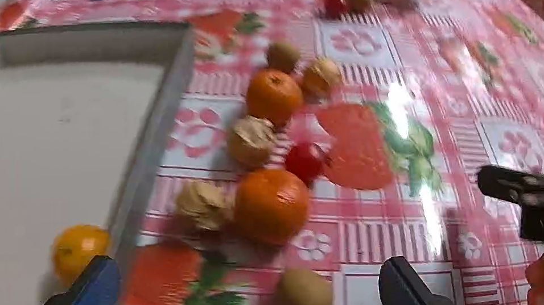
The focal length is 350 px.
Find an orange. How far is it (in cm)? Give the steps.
Position in the image: (272, 198)
Edges: (267, 243), (276, 169)
Apparent span = sqrt((276 - 267)**2 + (243 - 169)**2) = 75 px
Physical span ~ 3.7 cm
Depth = focal length * physical span / apparent span = 350 * 3.7 / 75 = 17.3 cm
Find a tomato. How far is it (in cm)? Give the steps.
Position in the image: (306, 159)
Edges: (290, 148), (321, 172)
Apparent span = sqrt((321 - 290)**2 + (172 - 148)**2) = 39 px
Physical span ~ 2.2 cm
Depth = focal length * physical span / apparent span = 350 * 2.2 / 39 = 19.7 cm
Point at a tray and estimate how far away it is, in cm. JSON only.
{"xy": [50, 134], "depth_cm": 22.5}
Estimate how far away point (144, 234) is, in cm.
18.5
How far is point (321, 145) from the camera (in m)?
0.223
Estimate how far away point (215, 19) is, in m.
0.322
